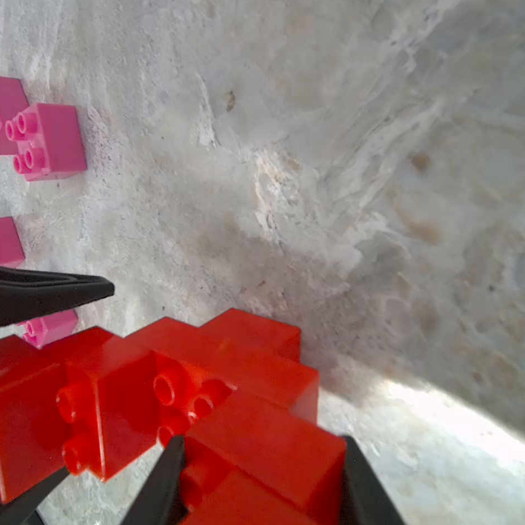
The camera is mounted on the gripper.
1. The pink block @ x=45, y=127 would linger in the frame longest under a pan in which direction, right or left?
left
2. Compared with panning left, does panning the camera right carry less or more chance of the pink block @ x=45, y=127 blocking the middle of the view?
less
